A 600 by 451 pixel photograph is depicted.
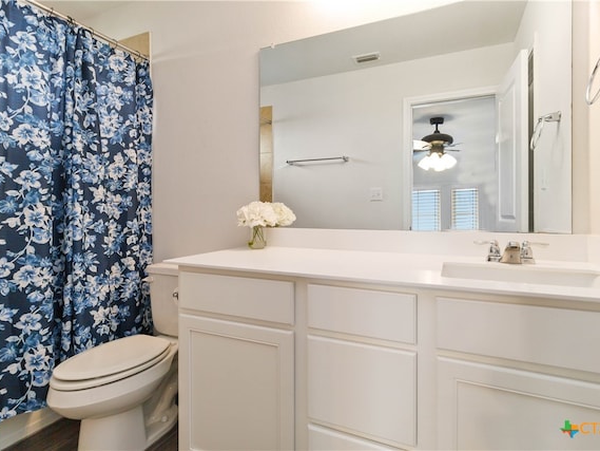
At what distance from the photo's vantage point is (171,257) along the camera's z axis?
2064 mm

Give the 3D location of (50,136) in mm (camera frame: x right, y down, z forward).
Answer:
(-1176, -418, 1595)

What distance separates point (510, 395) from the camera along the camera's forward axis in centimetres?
81

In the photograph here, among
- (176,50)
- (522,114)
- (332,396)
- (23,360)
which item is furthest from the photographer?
(176,50)

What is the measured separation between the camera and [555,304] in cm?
76

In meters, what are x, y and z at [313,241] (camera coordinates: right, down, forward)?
(0.07, 0.08, 1.64)

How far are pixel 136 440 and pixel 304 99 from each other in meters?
1.76

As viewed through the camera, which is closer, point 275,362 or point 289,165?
point 275,362

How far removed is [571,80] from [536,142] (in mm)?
239

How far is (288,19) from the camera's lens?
1686mm

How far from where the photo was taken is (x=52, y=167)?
63.6 inches

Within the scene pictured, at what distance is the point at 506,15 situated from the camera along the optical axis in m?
1.26

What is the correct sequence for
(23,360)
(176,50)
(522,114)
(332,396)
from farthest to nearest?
(176,50)
(23,360)
(522,114)
(332,396)

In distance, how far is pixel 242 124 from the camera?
1.81m

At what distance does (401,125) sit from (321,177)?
0.45 m

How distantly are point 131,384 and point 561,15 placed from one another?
2.21 m

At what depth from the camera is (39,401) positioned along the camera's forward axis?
1550mm

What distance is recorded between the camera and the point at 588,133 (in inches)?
43.9

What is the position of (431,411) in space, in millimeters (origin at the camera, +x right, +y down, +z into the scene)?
(370, 520, 902)

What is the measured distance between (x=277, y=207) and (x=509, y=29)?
121cm

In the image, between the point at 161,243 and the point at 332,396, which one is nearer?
the point at 332,396

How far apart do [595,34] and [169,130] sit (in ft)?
6.74
